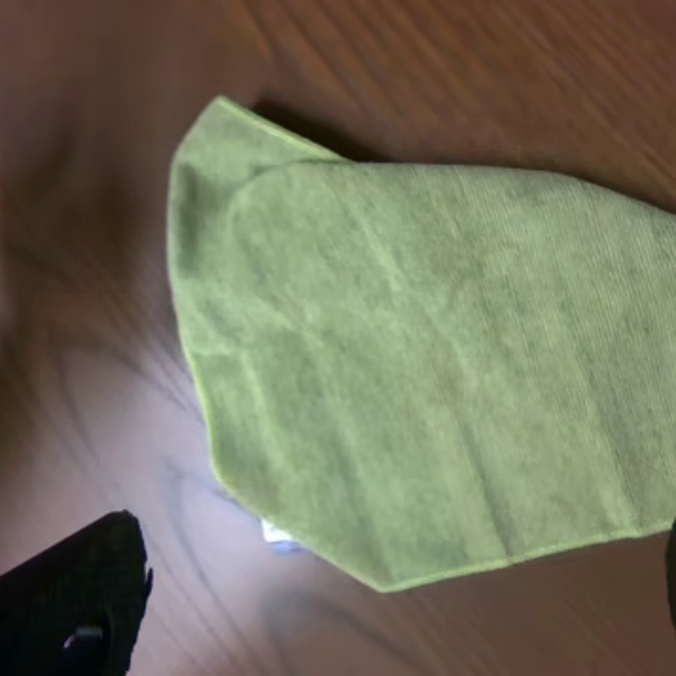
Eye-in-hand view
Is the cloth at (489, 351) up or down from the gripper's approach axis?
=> down
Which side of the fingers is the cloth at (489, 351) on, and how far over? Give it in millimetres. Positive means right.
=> 44
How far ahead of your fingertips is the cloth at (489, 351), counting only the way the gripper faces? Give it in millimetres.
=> 202
